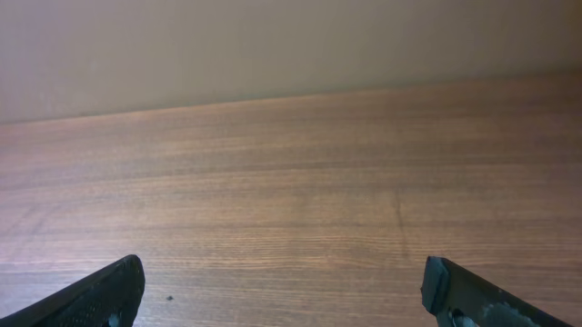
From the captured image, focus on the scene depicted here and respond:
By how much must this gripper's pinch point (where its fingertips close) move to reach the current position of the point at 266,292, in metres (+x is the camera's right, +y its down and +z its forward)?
(-0.019, 0.081, 0.169)

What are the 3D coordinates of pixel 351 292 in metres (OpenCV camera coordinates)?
(0.055, 0.112, 0.253)

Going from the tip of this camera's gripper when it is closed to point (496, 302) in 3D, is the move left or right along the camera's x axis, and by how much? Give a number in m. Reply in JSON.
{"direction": "right", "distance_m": 0.047}

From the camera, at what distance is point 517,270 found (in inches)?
9.77

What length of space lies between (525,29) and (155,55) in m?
0.67

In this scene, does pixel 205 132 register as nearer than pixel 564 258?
No

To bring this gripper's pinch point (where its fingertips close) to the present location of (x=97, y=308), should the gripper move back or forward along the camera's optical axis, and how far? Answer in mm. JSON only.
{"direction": "back", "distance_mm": 23}

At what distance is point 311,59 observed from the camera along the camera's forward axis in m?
0.55

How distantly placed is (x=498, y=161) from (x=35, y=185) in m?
0.66

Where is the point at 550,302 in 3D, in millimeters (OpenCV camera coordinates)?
(202, 107, 226)

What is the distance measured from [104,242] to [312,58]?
1.456 ft

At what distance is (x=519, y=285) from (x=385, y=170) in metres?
0.17

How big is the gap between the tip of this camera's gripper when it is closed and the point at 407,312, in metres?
0.19

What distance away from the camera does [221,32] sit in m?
0.54

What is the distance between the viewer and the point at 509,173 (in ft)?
1.12

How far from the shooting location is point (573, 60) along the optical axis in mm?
526

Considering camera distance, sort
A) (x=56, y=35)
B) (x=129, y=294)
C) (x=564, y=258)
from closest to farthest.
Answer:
1. (x=129, y=294)
2. (x=564, y=258)
3. (x=56, y=35)

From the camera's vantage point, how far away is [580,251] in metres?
0.26

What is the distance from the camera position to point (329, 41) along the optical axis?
1.750 feet

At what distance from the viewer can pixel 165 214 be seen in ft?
1.18

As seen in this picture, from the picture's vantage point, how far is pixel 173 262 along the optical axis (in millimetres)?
303

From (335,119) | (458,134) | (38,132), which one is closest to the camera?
(458,134)

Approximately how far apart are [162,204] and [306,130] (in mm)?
239

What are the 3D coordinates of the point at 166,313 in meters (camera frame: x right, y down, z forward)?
(-0.107, 0.133, 0.258)

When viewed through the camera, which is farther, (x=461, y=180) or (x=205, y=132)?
(x=205, y=132)

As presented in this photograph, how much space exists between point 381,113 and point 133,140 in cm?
43.7

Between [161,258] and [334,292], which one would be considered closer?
[334,292]
